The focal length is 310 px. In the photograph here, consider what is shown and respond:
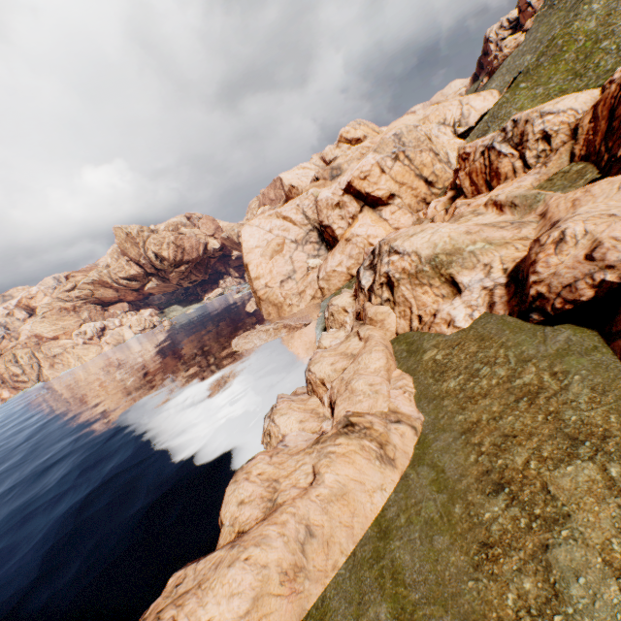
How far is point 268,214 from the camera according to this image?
69625 millimetres

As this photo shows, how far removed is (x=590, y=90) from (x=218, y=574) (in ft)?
214

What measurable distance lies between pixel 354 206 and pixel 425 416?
50736 mm

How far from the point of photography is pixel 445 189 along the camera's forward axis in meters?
58.5

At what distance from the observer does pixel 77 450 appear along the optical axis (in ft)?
125

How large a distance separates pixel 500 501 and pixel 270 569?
7.91 m

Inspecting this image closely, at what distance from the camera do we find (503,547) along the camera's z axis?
373 inches

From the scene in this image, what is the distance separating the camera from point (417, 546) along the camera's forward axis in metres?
11.1

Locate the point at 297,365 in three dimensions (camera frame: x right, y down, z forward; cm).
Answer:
(-146, 612, 3469)

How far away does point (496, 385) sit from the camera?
14.9m

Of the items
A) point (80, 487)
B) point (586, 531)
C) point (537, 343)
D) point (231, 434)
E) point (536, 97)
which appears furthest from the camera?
point (536, 97)

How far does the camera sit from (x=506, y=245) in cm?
2108

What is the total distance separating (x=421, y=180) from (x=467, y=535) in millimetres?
59966

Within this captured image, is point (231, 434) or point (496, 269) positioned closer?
point (496, 269)

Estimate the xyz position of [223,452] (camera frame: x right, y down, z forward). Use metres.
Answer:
(-6.88, 11.27, 24.61)

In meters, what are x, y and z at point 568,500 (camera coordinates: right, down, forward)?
(7.86, 5.78, 9.47)

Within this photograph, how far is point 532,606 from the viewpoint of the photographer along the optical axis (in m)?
8.03

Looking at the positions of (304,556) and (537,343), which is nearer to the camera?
(304,556)

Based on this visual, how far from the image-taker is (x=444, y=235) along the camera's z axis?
24.1m

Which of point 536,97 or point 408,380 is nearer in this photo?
point 408,380

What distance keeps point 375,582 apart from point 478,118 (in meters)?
85.6

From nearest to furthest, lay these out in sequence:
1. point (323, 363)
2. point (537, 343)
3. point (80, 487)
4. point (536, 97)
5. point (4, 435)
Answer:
1. point (537, 343)
2. point (323, 363)
3. point (80, 487)
4. point (536, 97)
5. point (4, 435)

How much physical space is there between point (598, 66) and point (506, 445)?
69417 millimetres
